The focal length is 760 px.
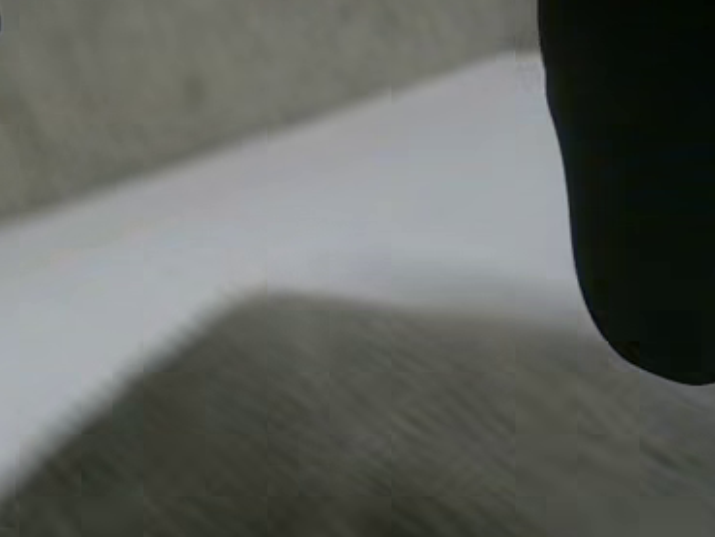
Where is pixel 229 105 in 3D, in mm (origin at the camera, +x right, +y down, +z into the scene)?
(-132, -167, 764)

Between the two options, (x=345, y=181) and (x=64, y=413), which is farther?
(x=345, y=181)

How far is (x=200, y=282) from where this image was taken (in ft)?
1.649

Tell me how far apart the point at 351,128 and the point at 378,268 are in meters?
0.330

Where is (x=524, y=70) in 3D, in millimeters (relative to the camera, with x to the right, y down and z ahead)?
(194, -234, 912)

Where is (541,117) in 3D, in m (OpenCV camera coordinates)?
(0.178, -0.149, 0.761)

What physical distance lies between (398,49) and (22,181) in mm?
447

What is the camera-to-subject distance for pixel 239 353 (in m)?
0.420

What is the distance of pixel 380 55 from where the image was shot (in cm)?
86.2

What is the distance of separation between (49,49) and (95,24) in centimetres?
5.0

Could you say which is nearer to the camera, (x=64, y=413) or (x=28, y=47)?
(x=64, y=413)

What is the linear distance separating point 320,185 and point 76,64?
0.252 metres

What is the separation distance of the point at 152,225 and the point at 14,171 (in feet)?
0.508

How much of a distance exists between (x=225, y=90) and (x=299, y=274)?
0.336m

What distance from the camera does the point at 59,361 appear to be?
437 millimetres

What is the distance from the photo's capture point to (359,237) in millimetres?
536

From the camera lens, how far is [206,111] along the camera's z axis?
74.9 centimetres

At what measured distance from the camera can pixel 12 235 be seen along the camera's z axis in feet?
2.074

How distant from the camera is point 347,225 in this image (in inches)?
22.07

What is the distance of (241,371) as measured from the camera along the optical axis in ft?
1.333
